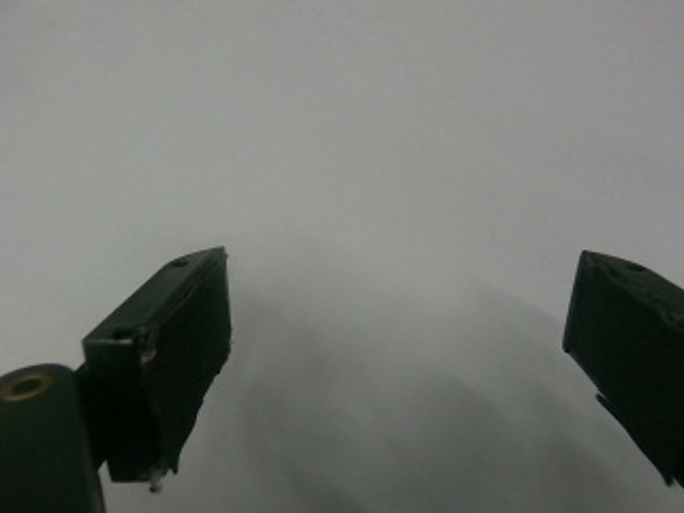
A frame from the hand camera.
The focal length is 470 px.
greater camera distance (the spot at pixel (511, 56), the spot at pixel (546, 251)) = the spot at pixel (511, 56)
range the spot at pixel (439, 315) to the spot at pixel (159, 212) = 98 millimetres
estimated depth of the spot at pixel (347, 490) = 114 millimetres
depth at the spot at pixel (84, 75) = 195 millimetres
